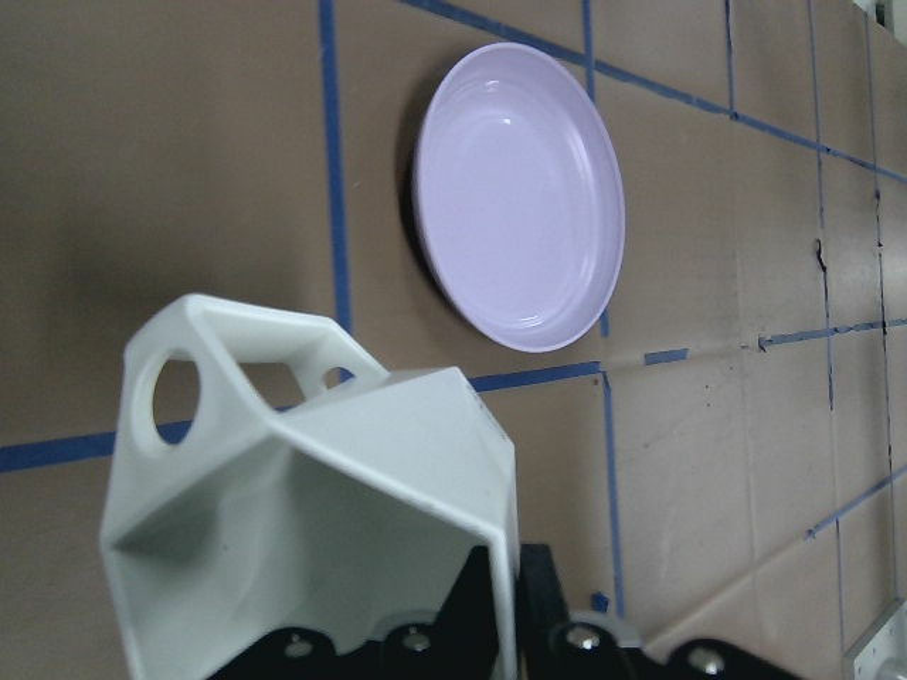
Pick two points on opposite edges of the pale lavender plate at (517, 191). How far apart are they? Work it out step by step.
Physical span ~ 19.7 cm
Edges: (487, 45), (548, 349)
Span in the image = sqrt((548 - 487)**2 + (349 - 45)**2) = 310 px
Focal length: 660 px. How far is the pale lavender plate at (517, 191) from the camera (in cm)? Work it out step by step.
Distance = focal length * physical span / span in the image = 660 * 19.7 / 310 = 41.9 cm
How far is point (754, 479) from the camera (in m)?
0.691
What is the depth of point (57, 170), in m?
0.266
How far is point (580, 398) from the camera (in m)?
0.495
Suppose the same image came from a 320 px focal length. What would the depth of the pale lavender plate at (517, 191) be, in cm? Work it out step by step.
Distance = focal length * physical span / span in the image = 320 * 19.7 / 310 = 20.3 cm
